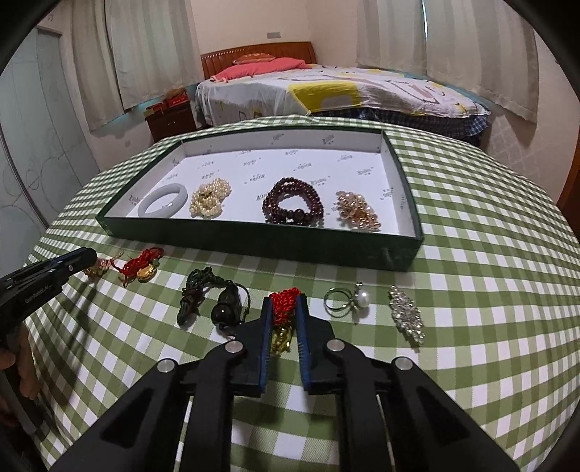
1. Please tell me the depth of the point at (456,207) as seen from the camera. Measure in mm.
Approx. 185 mm
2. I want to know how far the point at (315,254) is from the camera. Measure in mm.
Approx. 153 mm
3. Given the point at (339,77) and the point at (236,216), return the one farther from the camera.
The point at (339,77)
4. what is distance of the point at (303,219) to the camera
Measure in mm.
Approx. 178 mm
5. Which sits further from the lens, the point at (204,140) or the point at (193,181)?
The point at (204,140)
